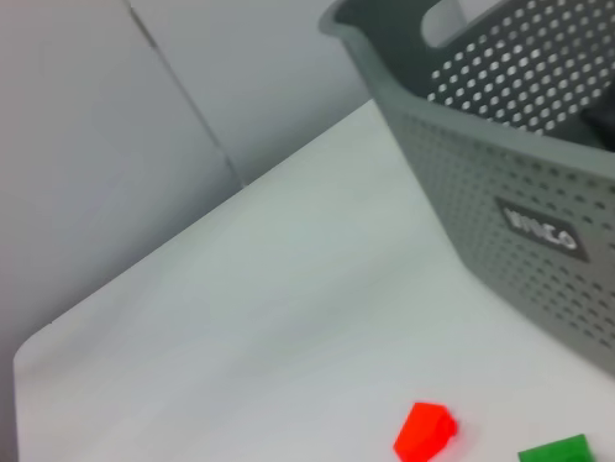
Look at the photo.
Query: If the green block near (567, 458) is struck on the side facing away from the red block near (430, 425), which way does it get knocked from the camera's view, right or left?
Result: left
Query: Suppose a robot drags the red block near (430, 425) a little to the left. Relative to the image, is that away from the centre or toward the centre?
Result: toward the centre
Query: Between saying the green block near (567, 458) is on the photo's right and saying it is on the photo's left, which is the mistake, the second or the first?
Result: the second
